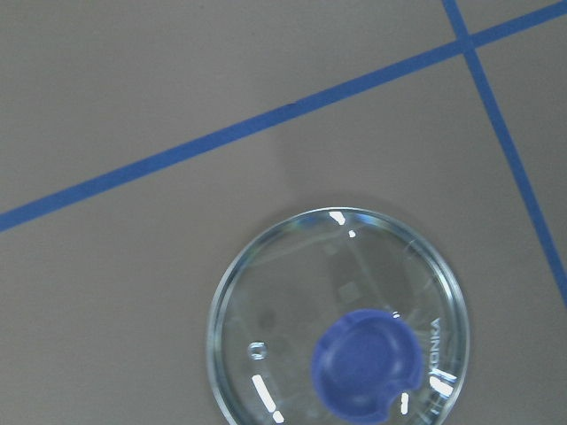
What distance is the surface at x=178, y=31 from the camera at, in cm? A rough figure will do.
26
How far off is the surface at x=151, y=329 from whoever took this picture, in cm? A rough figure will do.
26
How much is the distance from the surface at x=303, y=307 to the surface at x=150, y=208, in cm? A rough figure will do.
12
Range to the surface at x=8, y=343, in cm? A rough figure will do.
25
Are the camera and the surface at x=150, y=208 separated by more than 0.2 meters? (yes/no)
Yes
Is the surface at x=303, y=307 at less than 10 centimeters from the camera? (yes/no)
No
